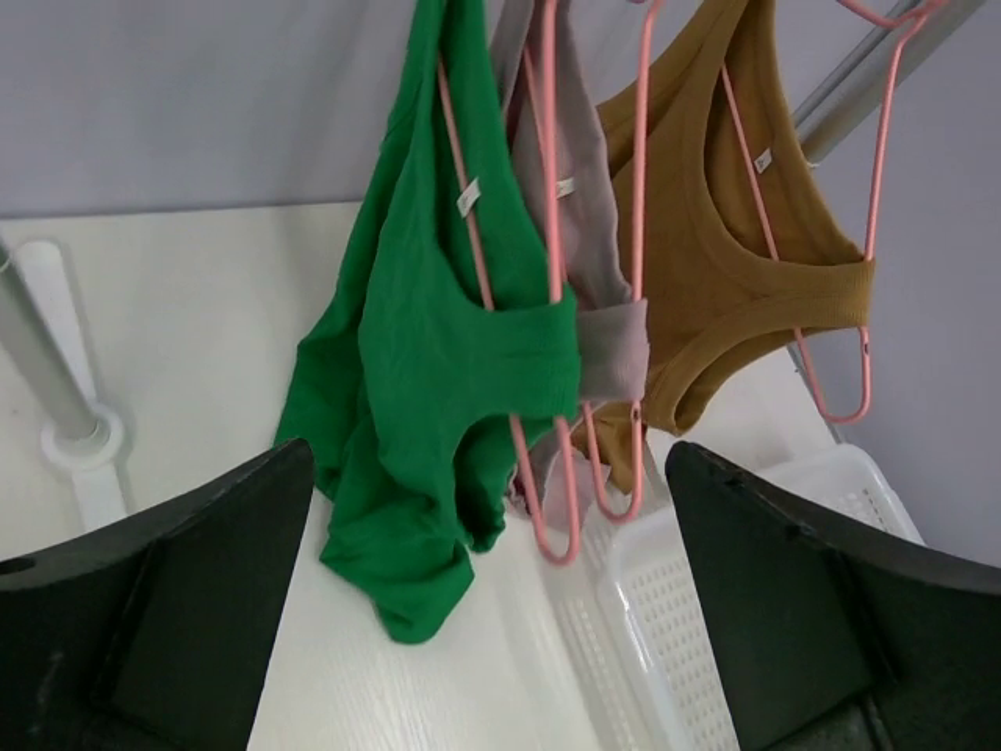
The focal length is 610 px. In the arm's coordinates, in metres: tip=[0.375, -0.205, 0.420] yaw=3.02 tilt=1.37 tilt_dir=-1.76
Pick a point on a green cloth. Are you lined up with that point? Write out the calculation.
Green cloth: at (412, 376)
Going straight down, the gripper lands at: (325, 628)
Gap right in the picture: about 0.014 m
Gap up in the picture: about 0.130 m
Picture right, in the arm's axes = (cos(yaw), sin(yaw)) = (cos(3.02), sin(3.02)) = (-0.993, 0.121)
Picture up, in the arm's axes = (-sin(yaw), cos(yaw)) = (-0.121, -0.993)
Move = gap right * picture right + gap up * picture up = 0.014 * (-0.993, 0.121) + 0.130 * (-0.121, -0.993) = (-0.030, -0.127) m
Target = tip + move = (0.375, -0.205) + (-0.030, -0.127) = (0.345, -0.332) m
Distance to move = sqrt((-0.030)^2 + (-0.127)^2) = 0.130 m
Lined up (within 0.02 m)? 0.130 >= 0.02, so no
